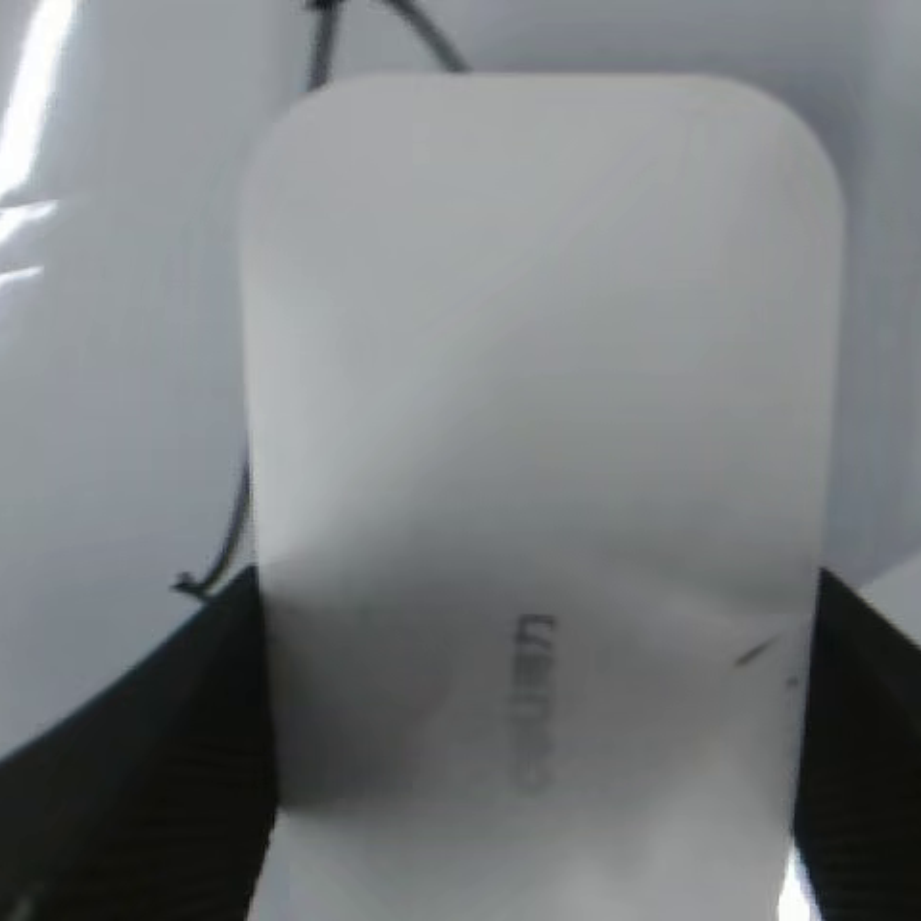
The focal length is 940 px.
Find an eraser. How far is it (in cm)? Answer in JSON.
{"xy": [536, 425], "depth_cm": 10.3}
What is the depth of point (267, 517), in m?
0.11
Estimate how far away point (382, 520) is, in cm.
10.6
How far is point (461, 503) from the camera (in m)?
0.10
